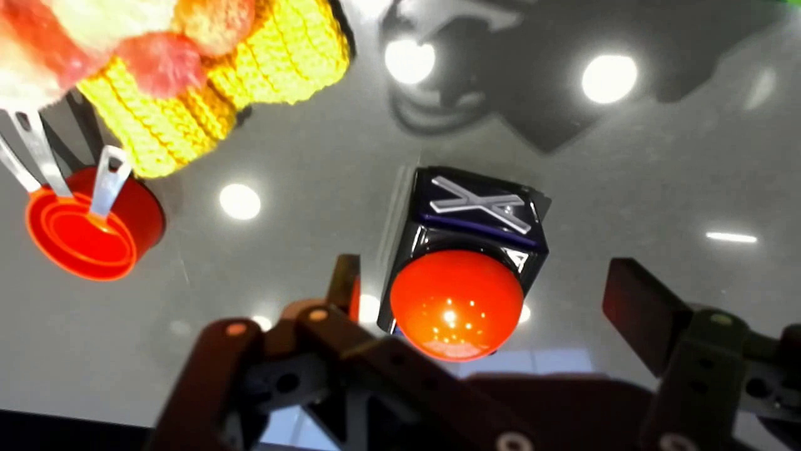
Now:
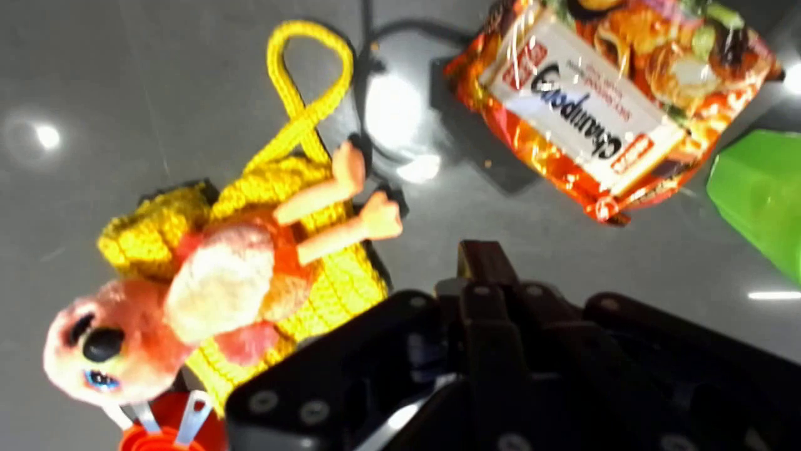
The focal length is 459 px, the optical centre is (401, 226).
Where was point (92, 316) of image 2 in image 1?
out of view
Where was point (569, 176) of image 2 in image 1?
out of view
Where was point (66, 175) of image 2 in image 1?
out of view
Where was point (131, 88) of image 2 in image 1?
out of view
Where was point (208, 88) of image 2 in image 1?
out of view
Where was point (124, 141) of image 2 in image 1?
out of view
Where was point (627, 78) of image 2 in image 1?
out of view
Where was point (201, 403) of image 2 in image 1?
[117, 162]
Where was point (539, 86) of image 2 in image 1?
out of view
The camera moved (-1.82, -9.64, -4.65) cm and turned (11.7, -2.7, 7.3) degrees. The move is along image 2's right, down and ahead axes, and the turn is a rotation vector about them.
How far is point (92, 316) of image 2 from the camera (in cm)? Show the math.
Same point in image 1: out of view, so can't triangulate
Depth by eye ~ 26.8 cm
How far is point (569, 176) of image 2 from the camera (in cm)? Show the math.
Same point in image 1: out of view, so can't triangulate
Depth by eye ~ 29.3 cm
